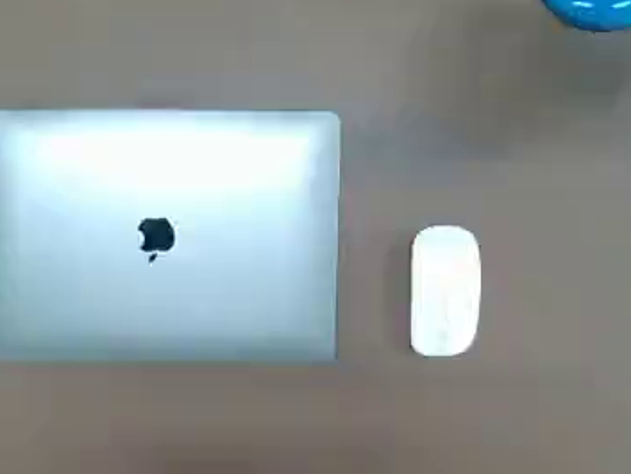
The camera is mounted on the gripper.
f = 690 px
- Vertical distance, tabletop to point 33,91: 0.000 meters
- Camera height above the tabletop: 0.596 meters
